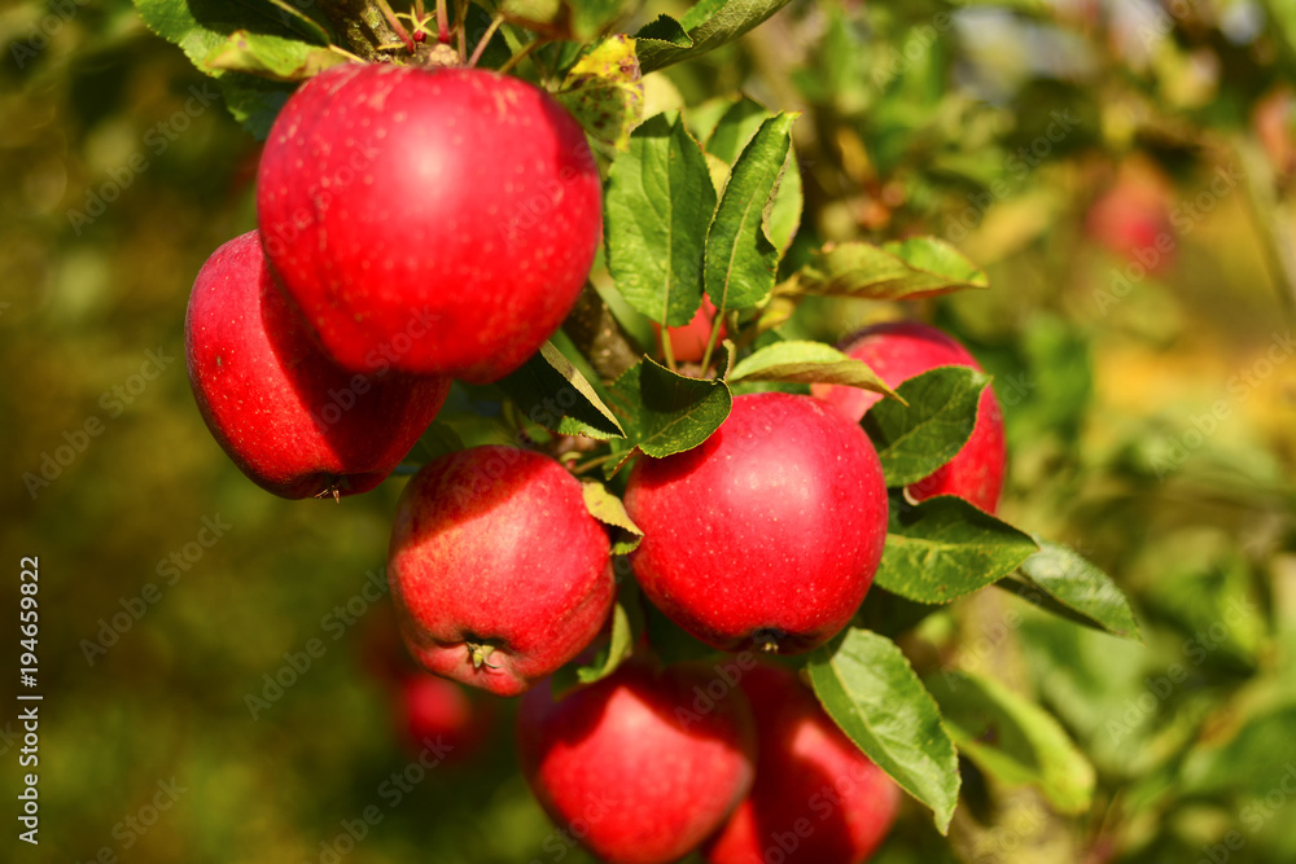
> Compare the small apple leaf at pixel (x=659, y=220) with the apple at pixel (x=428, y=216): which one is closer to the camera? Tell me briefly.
Should be the apple.
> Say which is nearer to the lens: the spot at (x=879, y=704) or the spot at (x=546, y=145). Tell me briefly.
That would be the spot at (x=546, y=145).
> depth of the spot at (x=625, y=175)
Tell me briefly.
38.3 cm.
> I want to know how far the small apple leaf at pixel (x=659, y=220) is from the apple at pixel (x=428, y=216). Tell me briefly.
I'd say 10.0 cm.
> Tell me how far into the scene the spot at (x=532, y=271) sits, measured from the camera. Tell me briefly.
Maybe 30.6 cm.
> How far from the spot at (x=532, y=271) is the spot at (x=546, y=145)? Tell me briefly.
The distance is about 2.6 cm.
